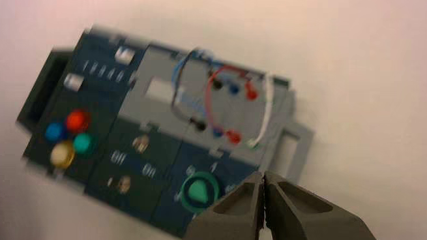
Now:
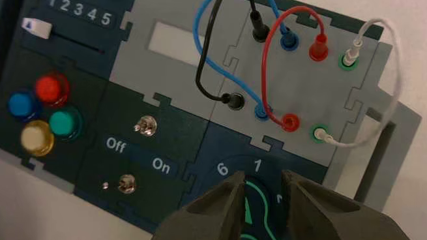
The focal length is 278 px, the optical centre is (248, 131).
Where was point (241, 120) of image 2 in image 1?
[204, 138]
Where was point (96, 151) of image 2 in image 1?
[104, 162]
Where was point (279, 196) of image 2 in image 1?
[227, 187]
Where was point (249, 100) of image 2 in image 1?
[209, 125]
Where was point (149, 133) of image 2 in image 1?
[143, 147]
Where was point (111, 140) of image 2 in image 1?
[116, 153]
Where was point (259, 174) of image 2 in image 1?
[215, 172]
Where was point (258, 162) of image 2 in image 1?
[214, 164]
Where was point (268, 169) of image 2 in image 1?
[221, 169]
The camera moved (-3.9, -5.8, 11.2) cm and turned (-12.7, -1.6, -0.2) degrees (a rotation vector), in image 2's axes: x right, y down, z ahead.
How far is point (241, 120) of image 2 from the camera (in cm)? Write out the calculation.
Match in image 1: (204, 138)
Lens distortion: small
Without the rotation = (204, 138) rotated by (12.7, 1.6, 0.2) degrees = (211, 76)
Shift in y = 76 − 120 = -44 px
Pixels from centre = 76 − 131 = -55 px
Depth = (focal length × move down − pixels from centre × move ahead) / shift = (278 × (-5.8) − (-55) × 11.2) / (-44) = (-1612.4 − (-616)) / (-44) = -996.4 / (-44) = 22.6 cm
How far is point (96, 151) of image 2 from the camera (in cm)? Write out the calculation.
Match in image 1: (104, 162)
Lens distortion: small
Without the rotation = (104, 162) rotated by (12.7, 1.6, 0.2) degrees = (114, 100)
Shift in y = 100 − 151 = -51 px
Pixels from centre = 100 − 131 = -31 px
Depth = (focal length × move down − pixels from centre × move ahead) / shift = (278 × (-5.8) − (-31) × 11.2) / (-51) = (-1612.4 − (-347.2)) / (-51) = -1265.2 / (-51) = 24.8 cm
